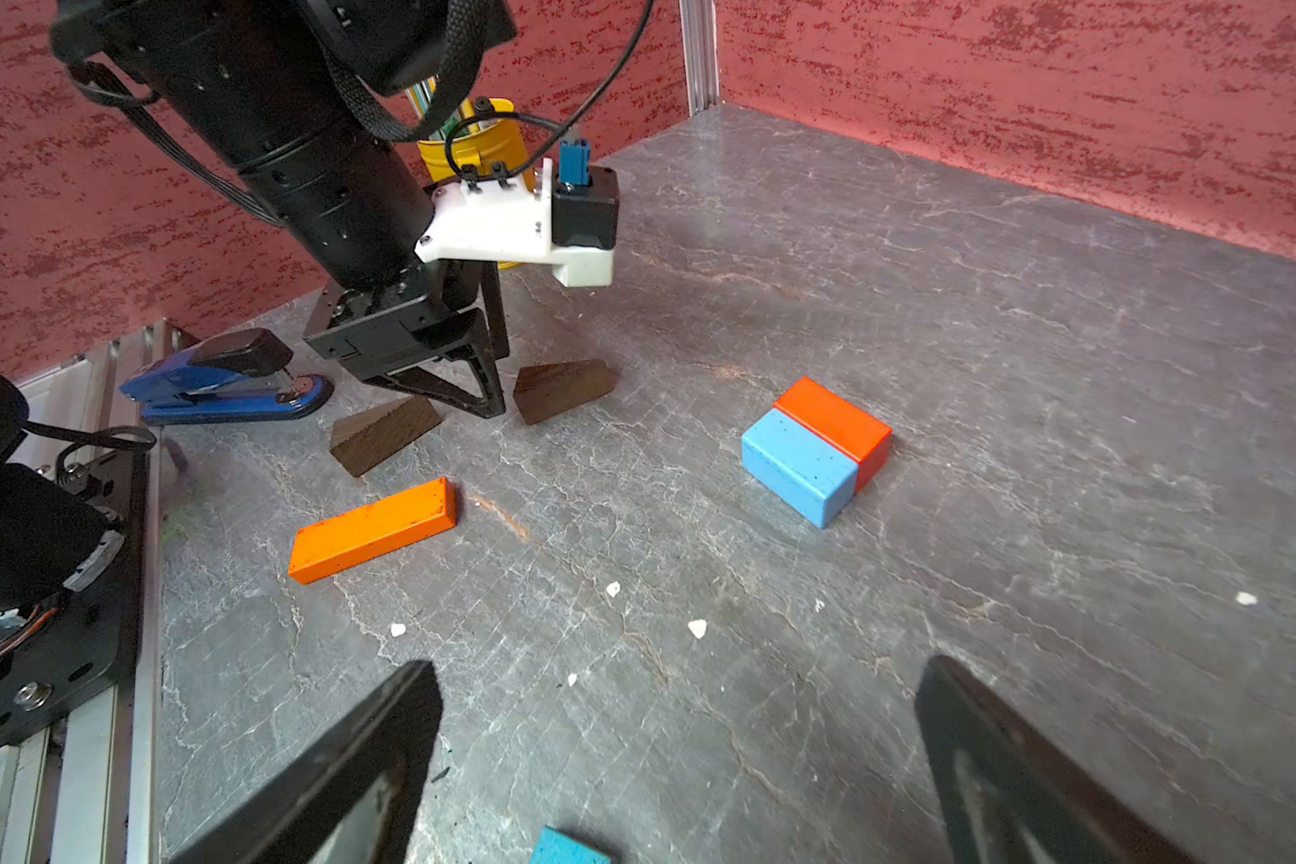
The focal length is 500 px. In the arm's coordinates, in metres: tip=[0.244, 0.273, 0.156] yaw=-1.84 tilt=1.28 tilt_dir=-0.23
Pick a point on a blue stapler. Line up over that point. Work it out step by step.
Blue stapler: at (226, 379)
Going straight down, the gripper lands at: (725, 836)
Offset right in the image ≈ -0.352 m
Offset up in the image ≈ 0.250 m
Image right, in the arm's axes = (cos(yaw), sin(yaw)) = (cos(-1.84), sin(-1.84)) = (-0.266, -0.964)
Image up, in the arm's axes = (-sin(yaw), cos(yaw)) = (0.964, -0.266)
Move = offset right × image right + offset up × image up = -0.352 × (-0.266, -0.964) + 0.250 × (0.964, -0.266) = (0.335, 0.273) m
Goal = tip + move = (0.244, 0.273) + (0.335, 0.273) = (0.579, 0.546) m
Length of the move = √(0.335² + 0.273²) = 0.432 m
Lined up already (within 0.02 m)? 0.432 ≥ 0.02, so no
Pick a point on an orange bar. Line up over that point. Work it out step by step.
Orange bar: at (344, 540)
Going straight down, the gripper lands at: (725, 836)
Offset right in the image ≈ -0.209 m
Offset up in the image ≈ 0.126 m
Image right, in the arm's axes = (cos(yaw), sin(yaw)) = (cos(-1.84), sin(-1.84)) = (-0.266, -0.964)
Image up, in the arm's axes = (-sin(yaw), cos(yaw)) = (0.964, -0.266)
Move = offset right × image right + offset up × image up = -0.209 × (-0.266, -0.964) + 0.126 × (0.964, -0.266) = (0.177, 0.168) m
Goal = tip + move = (0.244, 0.273) + (0.177, 0.168) = (0.421, 0.441) m
Length of the move = √(0.177² + 0.168²) = 0.244 m
Lined up already (within 0.02 m)? 0.244 ≥ 0.02, so no
